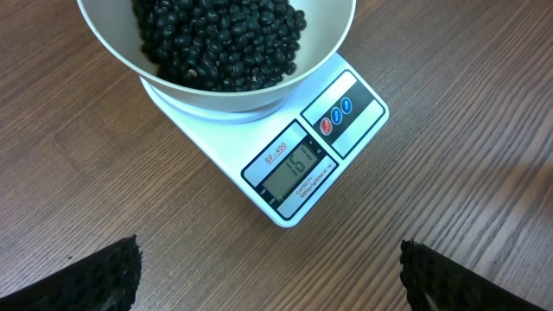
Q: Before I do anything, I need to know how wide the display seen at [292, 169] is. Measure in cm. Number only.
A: 2.0
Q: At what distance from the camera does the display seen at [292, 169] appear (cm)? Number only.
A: 23.5
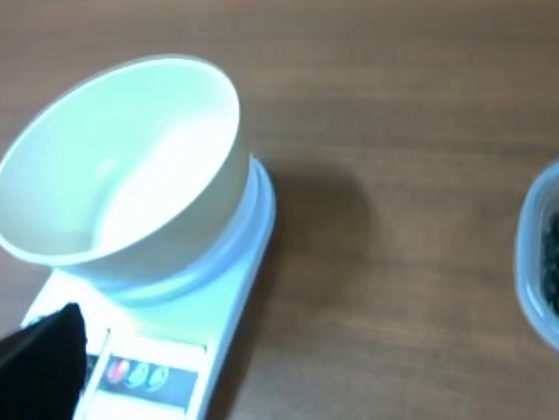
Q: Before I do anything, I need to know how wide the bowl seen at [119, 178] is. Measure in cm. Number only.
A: 15.7
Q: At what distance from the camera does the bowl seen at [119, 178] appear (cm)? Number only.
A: 42.5
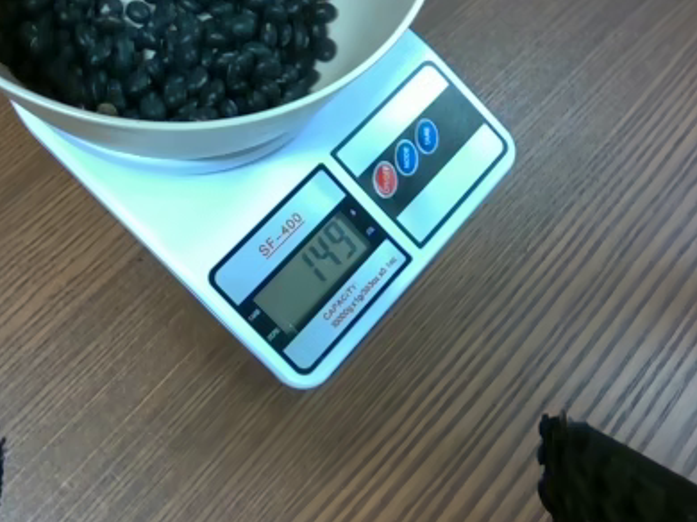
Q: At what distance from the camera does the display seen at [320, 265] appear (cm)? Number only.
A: 23.6
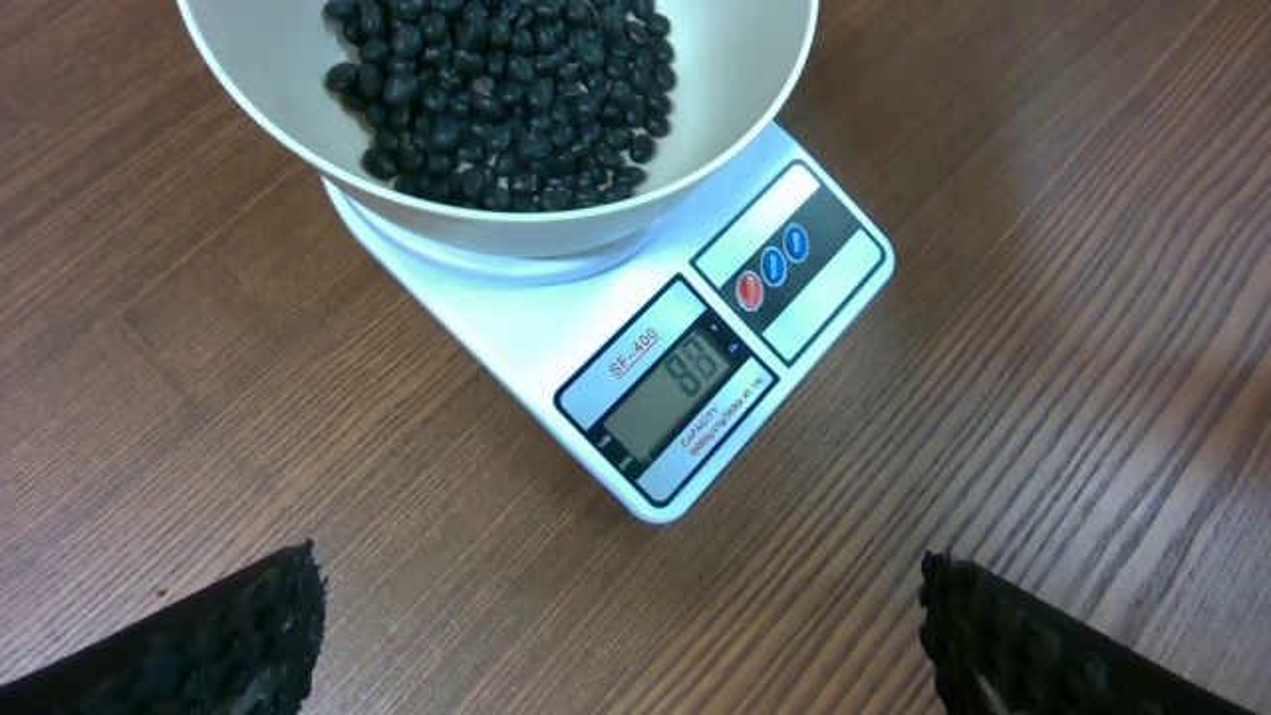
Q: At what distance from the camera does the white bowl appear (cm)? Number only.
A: 18.7
